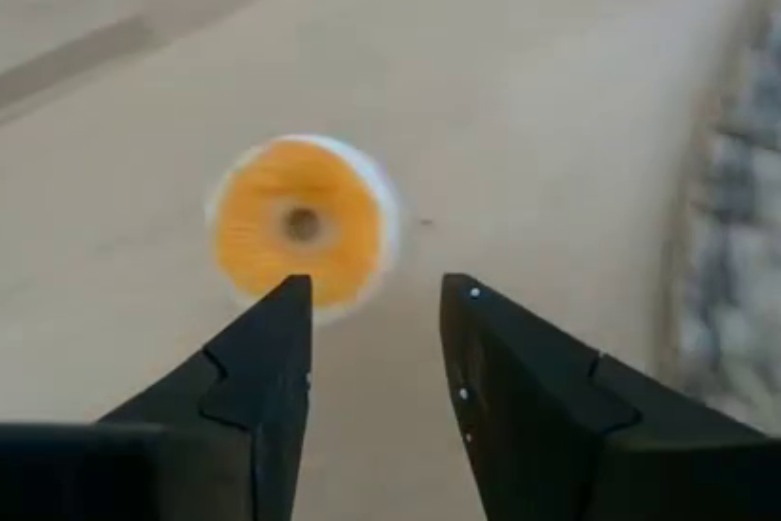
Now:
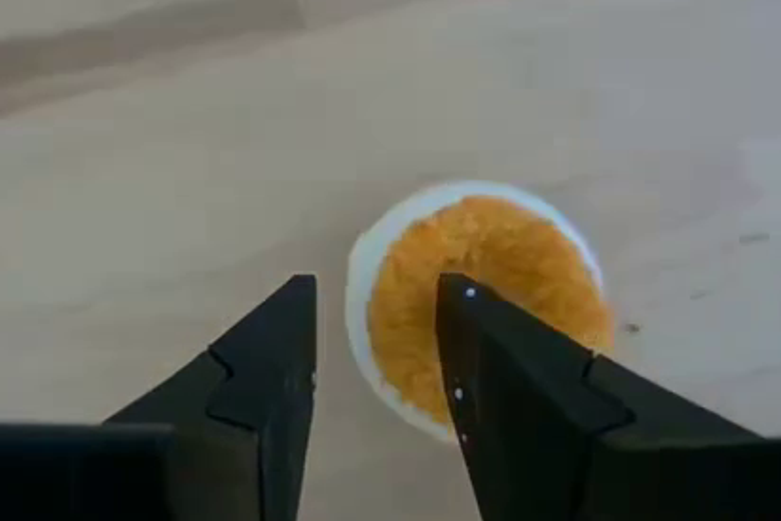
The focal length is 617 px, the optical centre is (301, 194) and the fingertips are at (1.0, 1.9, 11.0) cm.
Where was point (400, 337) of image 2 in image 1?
[251, 272]
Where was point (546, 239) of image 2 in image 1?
[335, 166]
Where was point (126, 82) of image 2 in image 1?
[29, 113]
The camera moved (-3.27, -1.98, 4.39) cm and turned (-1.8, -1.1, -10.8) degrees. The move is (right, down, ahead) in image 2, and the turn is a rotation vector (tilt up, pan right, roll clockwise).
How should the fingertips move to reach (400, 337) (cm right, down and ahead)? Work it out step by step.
In image 1: (251, 272)
Lens distortion: small
Corrected for the turn = (251, 272) rotated by (1.8, 1.1, 10.8) degrees = (251, 243)
Parallax in x = 251 - 400 = -149 px
Pixels from centre = 251 - 301 = -50 px
Depth = (focal length × move right - pixels from centre × move ahead) / parallax = (617 × (-3.27) - (-50) × 4.39) / (-149) = (-2017.59 - (-219.5)) / (-149) = -1798.09 / (-149) = 12.1 cm
Right of the camera = (x - centre x) × depth / focal length = (400 - 301) × 12.1 / 617 = 1.9 cm
Down from the camera = (y - centre y) × depth / focal length = (337 - 194) × 12.1 / 617 = 2.8 cm
Offset = (right, down, depth) - fingertips = (1.9, 2.8, 12.1) - (1.0, 1.9, 11.0) = (0.9, 0.9, 1.1) cm
Between the fingers? maybe
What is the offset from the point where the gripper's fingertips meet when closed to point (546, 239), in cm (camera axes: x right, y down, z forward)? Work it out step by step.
In image 1: (335, 166)
Lens distortion: small
Corrected for the turn = (335, 166) rotated by (1.8, 1.1, 10.8) degrees = (353, 155)
Parallax in x = 353 - 546 = -193 px
Pixels from centre = 353 - 301 = 52 px
Depth = (focal length × move right - pixels from centre × move ahead) / parallax = (617 × (-3.27) - 52 × 4.39) / (-193) = (-2017.59 - 228.28) / (-193) = -2245.87 / (-193) = 11.6 cm
Right of the camera = (x - centre x) × depth / focal length = (546 - 301) × 11.6 / 617 = 4.6 cm
Down from the camera = (y - centre y) × depth / focal length = (239 - 194) × 11.6 / 617 = 0.8 cm
Offset = (right, down, depth) - fingertips = (4.6, 0.8, 11.6) - (1.0, 1.9, 11.0) = (3.6, -1.1, 0.6) cm
Between the fingers? maybe
